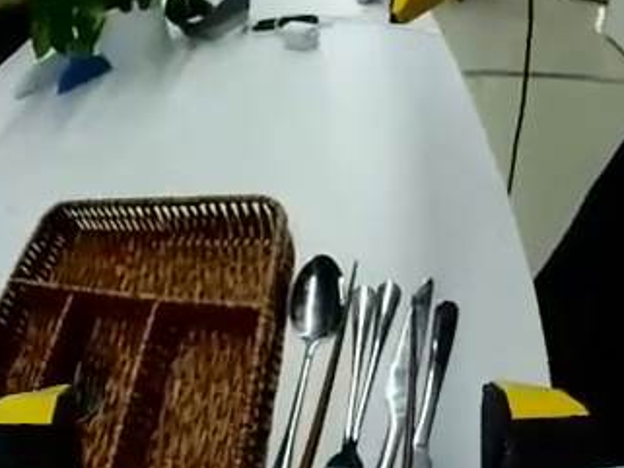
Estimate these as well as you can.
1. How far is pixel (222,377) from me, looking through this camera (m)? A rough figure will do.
0.28
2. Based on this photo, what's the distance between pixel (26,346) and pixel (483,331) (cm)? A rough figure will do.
39
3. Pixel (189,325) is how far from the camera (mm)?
302
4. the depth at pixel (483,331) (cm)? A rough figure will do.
29
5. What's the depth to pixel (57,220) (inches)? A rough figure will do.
14
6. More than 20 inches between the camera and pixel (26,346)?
No
